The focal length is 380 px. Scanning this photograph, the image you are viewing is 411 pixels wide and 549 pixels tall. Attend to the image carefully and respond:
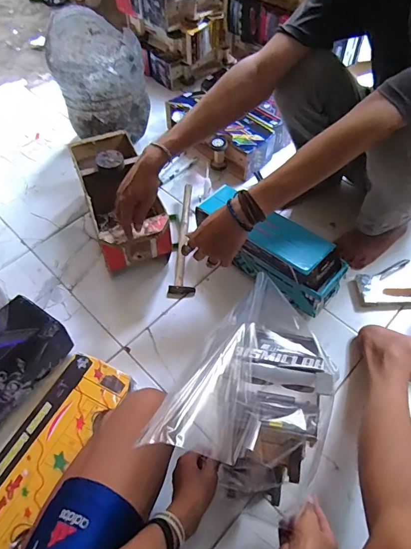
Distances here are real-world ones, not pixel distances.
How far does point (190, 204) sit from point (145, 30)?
2.534 feet

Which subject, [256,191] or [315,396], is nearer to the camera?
[315,396]

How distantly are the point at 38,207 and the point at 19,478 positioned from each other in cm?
72.1

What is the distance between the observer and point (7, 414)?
2.500 ft

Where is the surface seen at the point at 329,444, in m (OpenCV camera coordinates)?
(0.240, 0.329, 0.747)

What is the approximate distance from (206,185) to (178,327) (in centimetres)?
41.8

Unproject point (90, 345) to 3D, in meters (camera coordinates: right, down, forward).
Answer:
(-0.257, 0.158, 0.862)

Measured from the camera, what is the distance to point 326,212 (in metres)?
1.071

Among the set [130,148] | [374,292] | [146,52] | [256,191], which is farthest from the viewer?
[146,52]

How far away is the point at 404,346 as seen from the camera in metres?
0.766

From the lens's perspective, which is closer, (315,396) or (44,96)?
(315,396)

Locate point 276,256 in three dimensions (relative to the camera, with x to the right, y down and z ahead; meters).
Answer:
(0.148, -0.038, 0.793)

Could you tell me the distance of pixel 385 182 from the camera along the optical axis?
2.306 ft

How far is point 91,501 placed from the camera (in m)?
0.468

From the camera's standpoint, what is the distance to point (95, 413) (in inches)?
27.00

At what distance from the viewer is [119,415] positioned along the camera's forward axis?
58.0cm

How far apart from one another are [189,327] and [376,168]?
52.6 centimetres

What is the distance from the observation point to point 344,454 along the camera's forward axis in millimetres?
736

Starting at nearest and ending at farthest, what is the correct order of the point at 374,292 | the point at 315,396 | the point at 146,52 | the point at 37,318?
the point at 315,396 → the point at 37,318 → the point at 374,292 → the point at 146,52

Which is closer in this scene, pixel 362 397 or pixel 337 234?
pixel 362 397

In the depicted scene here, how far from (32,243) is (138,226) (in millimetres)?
416

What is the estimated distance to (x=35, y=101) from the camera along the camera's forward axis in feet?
4.339

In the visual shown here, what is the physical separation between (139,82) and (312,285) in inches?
30.14
